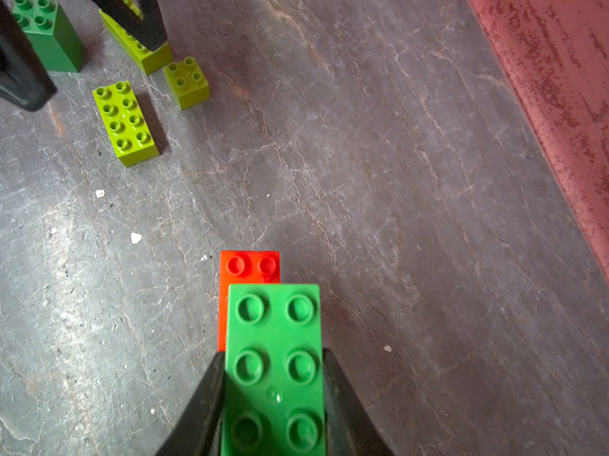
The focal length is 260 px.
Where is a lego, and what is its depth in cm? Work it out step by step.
Pixel: (115, 98)
Endpoints: (109, 86), (140, 161)
Span in pixels = √((140 − 109)² + (161 − 86)²) = 81 px
Physical span ≈ 6.7 cm
Depth = focal length × physical span ÷ span in pixels = 260 × 6.7 ÷ 81 = 21.5 cm
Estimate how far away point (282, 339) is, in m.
0.083
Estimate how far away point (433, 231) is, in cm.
26.8
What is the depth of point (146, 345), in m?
0.203
